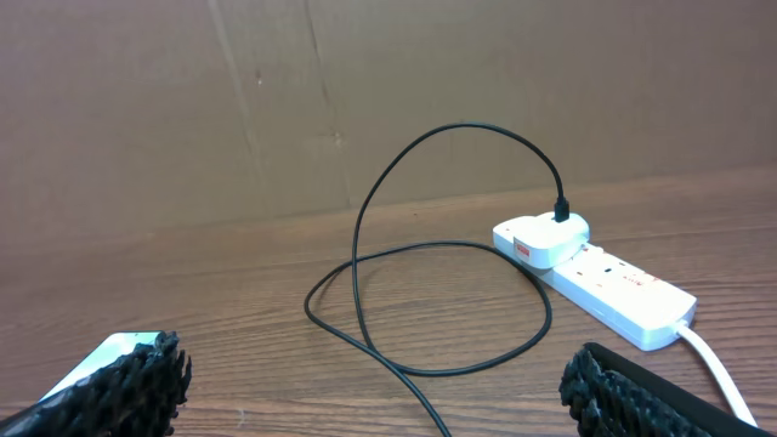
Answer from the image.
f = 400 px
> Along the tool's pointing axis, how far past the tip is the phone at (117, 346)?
9.7 in.
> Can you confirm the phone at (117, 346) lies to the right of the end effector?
No.
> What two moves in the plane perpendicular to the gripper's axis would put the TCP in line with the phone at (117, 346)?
Left by 11.3 in, then down by 8.9 in.
